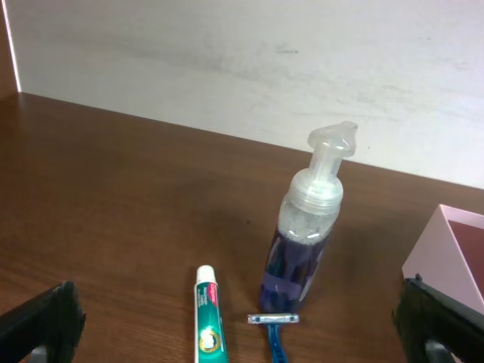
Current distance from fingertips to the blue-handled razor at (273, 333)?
~21.0 cm

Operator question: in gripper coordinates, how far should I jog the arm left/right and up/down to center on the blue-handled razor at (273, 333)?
2.8 cm to the right, then 16.8 cm down

